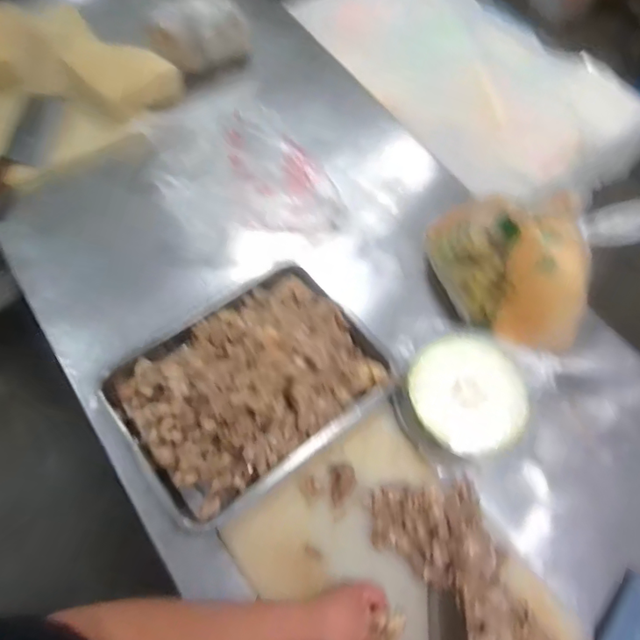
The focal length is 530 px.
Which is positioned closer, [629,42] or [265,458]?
[265,458]

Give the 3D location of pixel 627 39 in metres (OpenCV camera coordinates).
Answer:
(1.352, -1.236, 2.321)

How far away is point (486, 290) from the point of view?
80.4 centimetres

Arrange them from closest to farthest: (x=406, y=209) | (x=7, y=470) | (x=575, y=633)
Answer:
(x=575, y=633) < (x=406, y=209) < (x=7, y=470)

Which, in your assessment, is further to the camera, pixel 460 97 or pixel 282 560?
pixel 460 97

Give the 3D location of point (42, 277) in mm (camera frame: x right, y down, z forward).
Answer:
(-466, -71, 887)

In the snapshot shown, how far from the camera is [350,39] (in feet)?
4.013

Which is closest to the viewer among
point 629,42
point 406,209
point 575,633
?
point 575,633

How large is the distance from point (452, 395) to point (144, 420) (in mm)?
461

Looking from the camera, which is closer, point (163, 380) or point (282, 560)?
point (282, 560)

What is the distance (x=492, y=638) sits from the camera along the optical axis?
2.128 ft

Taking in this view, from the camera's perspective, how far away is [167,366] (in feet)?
2.601

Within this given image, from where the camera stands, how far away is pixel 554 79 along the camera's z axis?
4.027 ft

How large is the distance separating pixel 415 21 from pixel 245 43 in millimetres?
432

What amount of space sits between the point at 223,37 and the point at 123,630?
1067 millimetres

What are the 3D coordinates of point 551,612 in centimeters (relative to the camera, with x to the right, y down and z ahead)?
(29.5, 37.4, 67.5)

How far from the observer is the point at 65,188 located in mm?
968

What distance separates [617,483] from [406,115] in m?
0.834

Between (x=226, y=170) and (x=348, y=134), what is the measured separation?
0.942ft

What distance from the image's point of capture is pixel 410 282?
982 millimetres

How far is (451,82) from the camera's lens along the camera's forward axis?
3.992 feet

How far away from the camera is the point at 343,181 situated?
0.967m

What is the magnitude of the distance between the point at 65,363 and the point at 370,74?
35.02 inches
